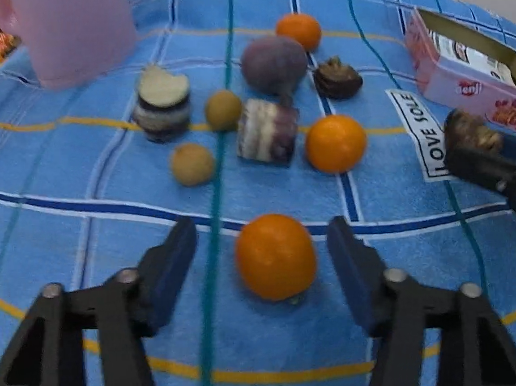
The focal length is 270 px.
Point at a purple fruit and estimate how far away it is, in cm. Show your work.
Position in the image: (274, 64)
Opposite edges: (240, 62), (307, 67)
Size in pixels = sqrt((307 - 240)^2 + (67 - 62)^2) = 67 px
Real size: about 5.0 cm
Depth = focal length * real size / size in pixels = 270 * 5.0 / 67 = 20.1 cm
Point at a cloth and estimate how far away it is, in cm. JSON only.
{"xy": [38, 186], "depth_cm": 15.3}
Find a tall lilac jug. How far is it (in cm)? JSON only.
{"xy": [70, 3], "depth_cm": 18.2}
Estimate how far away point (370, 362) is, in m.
0.09
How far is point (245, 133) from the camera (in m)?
0.15
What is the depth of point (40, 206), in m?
0.14
